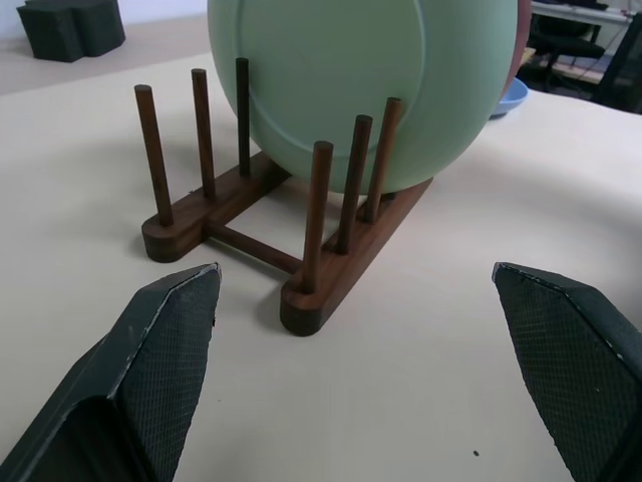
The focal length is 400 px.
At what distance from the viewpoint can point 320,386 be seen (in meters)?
0.17

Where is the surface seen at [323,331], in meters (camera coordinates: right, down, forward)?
(0.001, 0.045, 0.201)

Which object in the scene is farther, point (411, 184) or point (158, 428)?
point (411, 184)

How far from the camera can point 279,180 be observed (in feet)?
1.01

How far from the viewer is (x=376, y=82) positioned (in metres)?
0.21

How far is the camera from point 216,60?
261 mm

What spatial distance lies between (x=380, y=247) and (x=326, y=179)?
107 millimetres

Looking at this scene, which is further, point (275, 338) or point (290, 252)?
point (290, 252)

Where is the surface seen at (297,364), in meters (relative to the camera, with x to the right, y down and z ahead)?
(-0.011, 0.056, 0.184)

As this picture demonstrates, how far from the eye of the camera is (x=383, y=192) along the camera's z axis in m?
0.26

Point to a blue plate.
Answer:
(509, 97)

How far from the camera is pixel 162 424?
0.07 metres

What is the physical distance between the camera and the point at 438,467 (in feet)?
0.49

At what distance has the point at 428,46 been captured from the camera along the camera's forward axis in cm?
18.8

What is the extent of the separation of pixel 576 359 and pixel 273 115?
8.88 inches

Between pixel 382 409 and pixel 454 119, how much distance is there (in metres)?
0.15

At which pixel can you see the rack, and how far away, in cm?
[323, 294], 19.6 cm

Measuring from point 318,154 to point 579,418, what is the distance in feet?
0.38

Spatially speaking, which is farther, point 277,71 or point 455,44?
point 277,71
